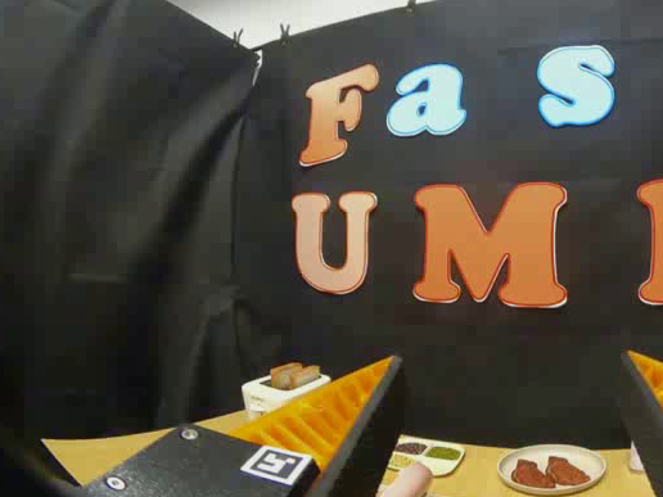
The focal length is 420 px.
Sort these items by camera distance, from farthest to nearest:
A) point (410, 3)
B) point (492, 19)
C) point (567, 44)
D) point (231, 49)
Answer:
point (231, 49) > point (410, 3) > point (492, 19) > point (567, 44)

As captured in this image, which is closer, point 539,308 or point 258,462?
point 258,462

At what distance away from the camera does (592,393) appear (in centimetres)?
68.7

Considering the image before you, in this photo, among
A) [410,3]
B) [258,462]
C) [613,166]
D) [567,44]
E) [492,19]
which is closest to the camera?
[258,462]

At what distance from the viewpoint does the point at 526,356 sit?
774 mm

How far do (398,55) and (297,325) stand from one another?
0.873 metres

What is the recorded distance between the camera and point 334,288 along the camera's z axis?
106.2cm

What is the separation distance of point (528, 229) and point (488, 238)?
0.088 m

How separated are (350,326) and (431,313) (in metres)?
0.222

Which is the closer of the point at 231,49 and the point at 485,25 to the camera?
the point at 485,25

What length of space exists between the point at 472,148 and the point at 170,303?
93.3 cm

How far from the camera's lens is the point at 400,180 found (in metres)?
0.975

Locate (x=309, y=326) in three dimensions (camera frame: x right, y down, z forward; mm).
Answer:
(-71, 234, 1110)

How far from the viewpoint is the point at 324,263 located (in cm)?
108.4

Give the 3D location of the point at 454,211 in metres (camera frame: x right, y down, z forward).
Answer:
(0.265, -0.092, 0.881)

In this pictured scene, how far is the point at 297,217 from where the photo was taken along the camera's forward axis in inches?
45.19

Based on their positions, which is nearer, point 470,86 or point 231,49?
point 470,86

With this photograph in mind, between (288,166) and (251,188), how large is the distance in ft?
0.510

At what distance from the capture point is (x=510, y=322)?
0.798 metres

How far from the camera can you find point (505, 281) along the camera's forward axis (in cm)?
80.7

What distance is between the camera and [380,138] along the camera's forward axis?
3.359 feet

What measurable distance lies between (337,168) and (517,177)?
1.558 ft

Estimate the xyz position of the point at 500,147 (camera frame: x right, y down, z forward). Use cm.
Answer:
(36.1, -25.4, 83.4)
